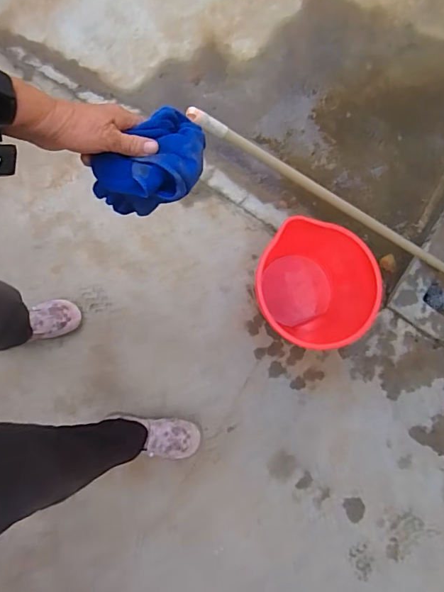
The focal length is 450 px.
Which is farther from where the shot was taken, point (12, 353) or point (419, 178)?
point (419, 178)

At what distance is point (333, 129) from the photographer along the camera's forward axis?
1277 millimetres

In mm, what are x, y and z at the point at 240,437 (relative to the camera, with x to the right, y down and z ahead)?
(44, 341, 1198)

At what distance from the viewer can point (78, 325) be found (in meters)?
1.178

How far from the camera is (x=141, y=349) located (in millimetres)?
1196

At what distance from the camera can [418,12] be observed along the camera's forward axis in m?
1.306

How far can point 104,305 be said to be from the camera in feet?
3.931

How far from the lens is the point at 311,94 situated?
124.0 centimetres

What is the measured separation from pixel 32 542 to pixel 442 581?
3.219 ft

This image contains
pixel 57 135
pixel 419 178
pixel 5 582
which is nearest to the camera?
pixel 57 135

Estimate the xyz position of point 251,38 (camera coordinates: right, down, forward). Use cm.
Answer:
(9.0, -79.7, 127.0)

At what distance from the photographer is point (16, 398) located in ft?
3.833

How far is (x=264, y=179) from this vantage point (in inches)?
49.42

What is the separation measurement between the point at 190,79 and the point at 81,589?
1.359m

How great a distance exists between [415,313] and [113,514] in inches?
35.74

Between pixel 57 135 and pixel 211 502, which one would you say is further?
pixel 211 502

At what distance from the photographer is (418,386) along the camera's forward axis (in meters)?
1.214

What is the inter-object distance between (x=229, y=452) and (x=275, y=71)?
107.4 cm

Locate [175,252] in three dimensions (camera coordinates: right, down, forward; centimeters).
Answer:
(-12.9, -12.8, 121.6)

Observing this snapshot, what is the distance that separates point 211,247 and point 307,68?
0.614 meters

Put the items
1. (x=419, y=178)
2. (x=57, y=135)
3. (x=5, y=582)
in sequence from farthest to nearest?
(x=419, y=178) → (x=5, y=582) → (x=57, y=135)

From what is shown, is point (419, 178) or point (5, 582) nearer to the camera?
point (5, 582)

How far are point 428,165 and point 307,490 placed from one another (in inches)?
38.55
